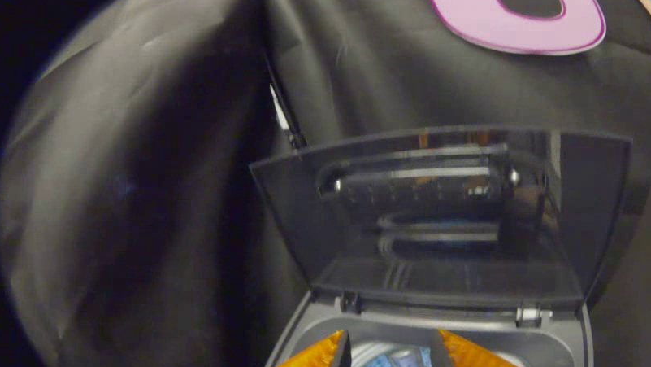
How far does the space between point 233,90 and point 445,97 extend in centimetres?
34.1

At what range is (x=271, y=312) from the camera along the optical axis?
1.523 ft

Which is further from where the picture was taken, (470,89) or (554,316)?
(470,89)

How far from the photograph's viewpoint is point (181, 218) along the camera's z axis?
1.192 feet

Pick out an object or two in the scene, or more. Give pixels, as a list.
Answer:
- grey top-loading washing machine [557, 350]

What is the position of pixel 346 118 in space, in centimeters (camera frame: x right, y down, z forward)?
(3.1, -12.9, 44.8)

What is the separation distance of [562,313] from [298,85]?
1.812 ft

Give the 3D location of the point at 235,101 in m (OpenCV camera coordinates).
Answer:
(-0.163, -0.167, 0.428)

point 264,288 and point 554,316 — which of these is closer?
point 554,316

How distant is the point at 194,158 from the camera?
1.272 ft

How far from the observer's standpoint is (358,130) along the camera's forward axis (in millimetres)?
451

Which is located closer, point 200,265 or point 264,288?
point 200,265

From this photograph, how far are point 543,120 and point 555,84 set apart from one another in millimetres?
70

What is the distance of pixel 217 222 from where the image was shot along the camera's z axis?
416 mm

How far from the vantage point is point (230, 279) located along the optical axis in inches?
16.27

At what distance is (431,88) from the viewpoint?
351mm

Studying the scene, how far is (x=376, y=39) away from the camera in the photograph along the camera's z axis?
35.4cm

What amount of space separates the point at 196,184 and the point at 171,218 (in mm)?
73
